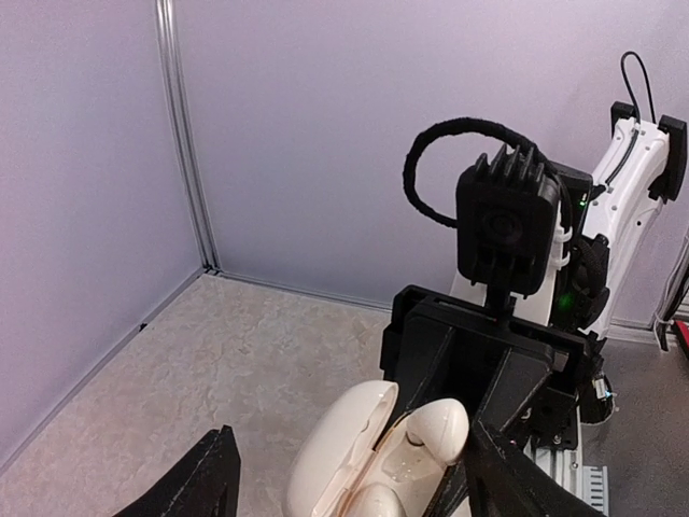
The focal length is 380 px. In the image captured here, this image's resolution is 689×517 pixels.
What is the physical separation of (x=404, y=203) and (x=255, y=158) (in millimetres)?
308

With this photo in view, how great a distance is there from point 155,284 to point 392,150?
0.56 m

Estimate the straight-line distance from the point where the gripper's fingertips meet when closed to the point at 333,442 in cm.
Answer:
0.6

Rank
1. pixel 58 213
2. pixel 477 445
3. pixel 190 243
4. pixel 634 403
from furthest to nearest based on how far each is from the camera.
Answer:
pixel 190 243, pixel 58 213, pixel 634 403, pixel 477 445

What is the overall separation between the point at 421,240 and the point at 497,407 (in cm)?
58.3

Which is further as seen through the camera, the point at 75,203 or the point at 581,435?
the point at 75,203

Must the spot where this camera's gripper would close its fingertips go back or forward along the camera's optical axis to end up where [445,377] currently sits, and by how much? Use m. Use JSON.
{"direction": "forward", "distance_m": 0.065}

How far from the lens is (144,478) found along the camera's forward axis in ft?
1.35

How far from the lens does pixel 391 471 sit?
0.10 metres

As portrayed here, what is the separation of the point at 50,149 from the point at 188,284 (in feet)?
1.45

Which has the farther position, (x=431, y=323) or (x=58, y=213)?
(x=58, y=213)

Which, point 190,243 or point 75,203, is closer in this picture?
point 75,203

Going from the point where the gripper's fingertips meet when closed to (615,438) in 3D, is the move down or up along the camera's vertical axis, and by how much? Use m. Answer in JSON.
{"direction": "down", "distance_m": 0.210}

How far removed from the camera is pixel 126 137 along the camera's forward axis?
62.0cm

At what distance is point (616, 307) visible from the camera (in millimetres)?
607

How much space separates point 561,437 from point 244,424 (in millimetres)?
449

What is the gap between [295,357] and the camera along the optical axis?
2.026ft

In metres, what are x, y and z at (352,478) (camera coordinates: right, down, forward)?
(0.002, 0.060, 0.092)

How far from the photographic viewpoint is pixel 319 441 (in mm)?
93

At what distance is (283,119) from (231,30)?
0.20 metres

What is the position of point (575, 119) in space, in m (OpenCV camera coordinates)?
(0.355, -0.216, 0.486)

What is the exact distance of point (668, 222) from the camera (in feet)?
1.62

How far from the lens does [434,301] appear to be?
0.18 m

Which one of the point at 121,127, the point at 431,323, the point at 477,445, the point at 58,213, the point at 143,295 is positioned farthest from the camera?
the point at 143,295

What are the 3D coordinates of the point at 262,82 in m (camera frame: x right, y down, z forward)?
(-0.154, -0.327, 0.641)

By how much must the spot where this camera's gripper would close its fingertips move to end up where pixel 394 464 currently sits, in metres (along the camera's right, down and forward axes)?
(0.013, 0.008, 0.003)

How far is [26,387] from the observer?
1.503ft
